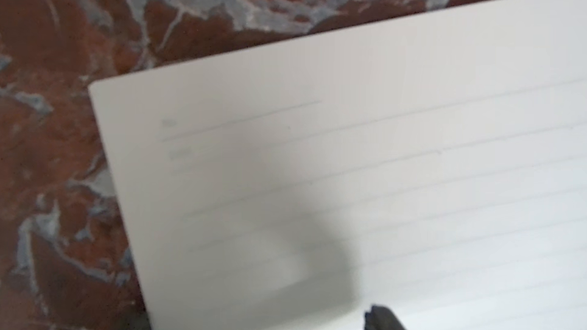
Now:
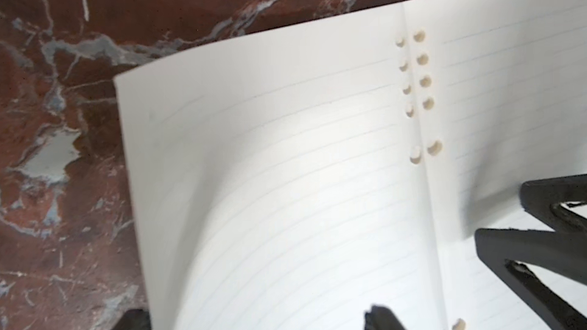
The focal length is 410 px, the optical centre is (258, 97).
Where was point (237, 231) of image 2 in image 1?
[401, 301]
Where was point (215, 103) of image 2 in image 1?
[391, 103]
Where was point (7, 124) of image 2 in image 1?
[71, 114]
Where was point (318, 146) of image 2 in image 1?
[543, 183]
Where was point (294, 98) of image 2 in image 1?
[518, 103]
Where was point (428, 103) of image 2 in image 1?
out of view
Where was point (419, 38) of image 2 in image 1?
out of view
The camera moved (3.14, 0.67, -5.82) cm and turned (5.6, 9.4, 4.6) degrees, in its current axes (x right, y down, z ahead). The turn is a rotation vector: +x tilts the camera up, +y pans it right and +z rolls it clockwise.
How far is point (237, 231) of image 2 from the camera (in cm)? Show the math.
In image 1: (401, 301)
Lens distortion: small, but non-square pixels can throw off triangulation
Estimated depth: about 16.1 cm
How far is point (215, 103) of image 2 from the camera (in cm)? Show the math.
In image 1: (391, 103)
Lens distortion: small
Without the rotation = (391, 103) rotated by (-5.6, -9.4, -4.6) degrees = (322, 135)
Shift in x = 322 - 215 = 107 px
Pixels from centre = 322 - 258 = 64 px
Depth = (focal length * move right - pixels from centre * move ahead) / shift = (410 * 3.14 - 64 * (-5.82)) / 107 = (1287.4 - (-372.48)) / 107 = 1659.88 / 107 = 15.5 cm
